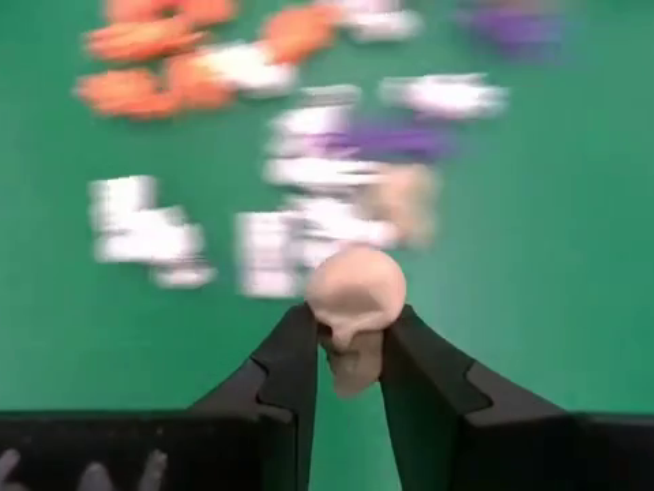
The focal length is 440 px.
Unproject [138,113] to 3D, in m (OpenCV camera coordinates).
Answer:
(-0.083, -0.058, 0.192)

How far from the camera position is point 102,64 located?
0.203 metres

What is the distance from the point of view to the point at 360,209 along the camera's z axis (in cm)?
18.3

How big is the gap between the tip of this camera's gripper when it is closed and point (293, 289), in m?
0.070

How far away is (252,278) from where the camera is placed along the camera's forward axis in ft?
0.581

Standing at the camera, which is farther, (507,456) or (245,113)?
(245,113)

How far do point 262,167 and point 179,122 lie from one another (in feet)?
0.146

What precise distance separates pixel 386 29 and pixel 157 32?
0.338 feet

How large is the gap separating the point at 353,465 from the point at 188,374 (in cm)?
7.0

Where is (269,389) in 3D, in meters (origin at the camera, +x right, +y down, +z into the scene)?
(-0.009, 0.021, 0.064)

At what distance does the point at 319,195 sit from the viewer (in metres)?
0.185

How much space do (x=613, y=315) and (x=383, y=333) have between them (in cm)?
12.2

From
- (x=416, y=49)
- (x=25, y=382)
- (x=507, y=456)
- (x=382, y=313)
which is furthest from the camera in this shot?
(x=416, y=49)

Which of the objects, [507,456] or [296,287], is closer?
[507,456]

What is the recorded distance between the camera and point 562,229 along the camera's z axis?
0.180 meters

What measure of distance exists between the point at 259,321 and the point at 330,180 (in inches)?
2.52

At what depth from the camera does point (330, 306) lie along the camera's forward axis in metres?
0.096

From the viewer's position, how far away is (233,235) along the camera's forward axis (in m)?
0.185

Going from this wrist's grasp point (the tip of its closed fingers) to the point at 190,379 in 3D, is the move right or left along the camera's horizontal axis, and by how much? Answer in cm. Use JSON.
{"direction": "left", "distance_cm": 5.9}

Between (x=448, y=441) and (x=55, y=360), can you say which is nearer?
(x=448, y=441)

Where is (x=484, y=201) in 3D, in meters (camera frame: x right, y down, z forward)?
(0.064, -0.018, 0.184)

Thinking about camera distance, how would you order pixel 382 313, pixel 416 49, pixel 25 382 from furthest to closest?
pixel 416 49
pixel 25 382
pixel 382 313

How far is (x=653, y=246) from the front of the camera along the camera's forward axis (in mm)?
179

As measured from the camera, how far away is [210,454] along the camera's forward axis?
35 mm

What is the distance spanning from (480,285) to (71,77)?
204 millimetres

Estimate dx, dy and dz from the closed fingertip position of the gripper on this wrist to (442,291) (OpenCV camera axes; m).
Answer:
(0.039, -0.001, 0.066)

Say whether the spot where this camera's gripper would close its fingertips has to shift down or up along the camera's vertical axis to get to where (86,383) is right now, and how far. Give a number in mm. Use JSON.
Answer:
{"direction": "down", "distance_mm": 36}
